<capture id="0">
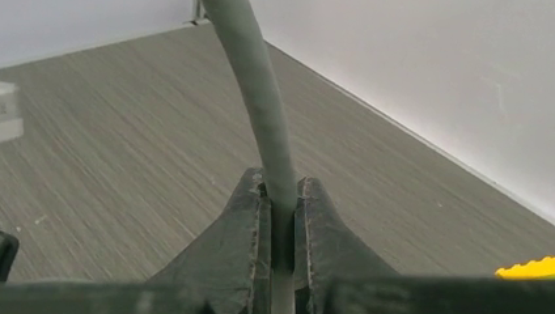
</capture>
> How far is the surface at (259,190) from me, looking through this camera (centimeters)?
Roughly 12.8 centimetres from the viewpoint.
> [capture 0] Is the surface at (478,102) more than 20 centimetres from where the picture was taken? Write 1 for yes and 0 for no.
1
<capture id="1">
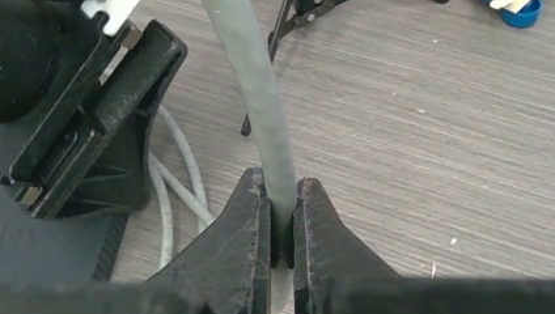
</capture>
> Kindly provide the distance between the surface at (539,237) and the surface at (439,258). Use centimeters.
Looks like 5.9 centimetres.
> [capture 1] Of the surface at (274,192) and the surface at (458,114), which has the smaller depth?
The closer one is the surface at (274,192).
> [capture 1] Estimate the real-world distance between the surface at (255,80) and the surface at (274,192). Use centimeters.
~3.1 centimetres
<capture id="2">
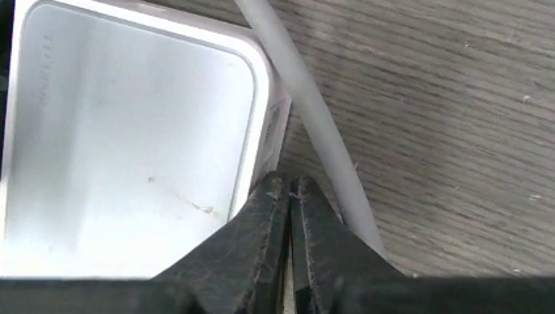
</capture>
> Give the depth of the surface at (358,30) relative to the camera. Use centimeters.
That's 13.6 centimetres.
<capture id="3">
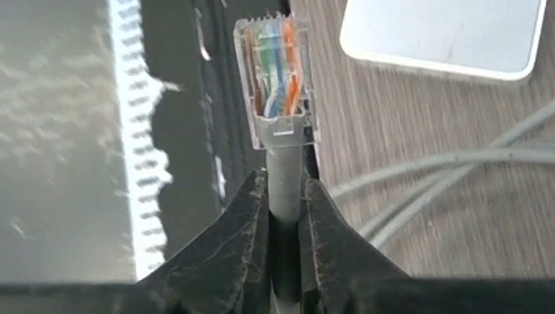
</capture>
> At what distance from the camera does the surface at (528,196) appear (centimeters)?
29.1 centimetres or so.
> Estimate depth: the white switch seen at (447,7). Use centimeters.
Roughly 29.2 centimetres.
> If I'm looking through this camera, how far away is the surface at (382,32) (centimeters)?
30.4 centimetres from the camera.
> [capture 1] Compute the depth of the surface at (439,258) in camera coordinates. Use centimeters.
Roughly 31.3 centimetres from the viewpoint.
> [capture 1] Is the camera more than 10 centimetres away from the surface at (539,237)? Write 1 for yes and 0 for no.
1
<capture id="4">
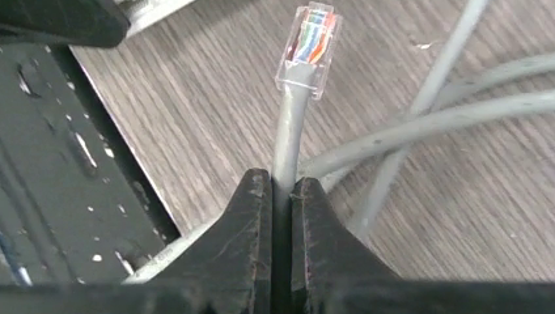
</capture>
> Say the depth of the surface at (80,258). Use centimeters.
It's about 22.9 centimetres away.
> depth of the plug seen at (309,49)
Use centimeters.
Its depth is about 13.6 centimetres.
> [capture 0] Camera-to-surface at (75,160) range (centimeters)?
Approximately 51.6 centimetres.
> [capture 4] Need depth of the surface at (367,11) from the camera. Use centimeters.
Maybe 21.1 centimetres.
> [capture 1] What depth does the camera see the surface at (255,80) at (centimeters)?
Looks like 9.3 centimetres.
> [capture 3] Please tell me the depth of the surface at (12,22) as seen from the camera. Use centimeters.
That's 43.7 centimetres.
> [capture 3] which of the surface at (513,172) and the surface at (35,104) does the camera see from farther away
The surface at (35,104), by depth.
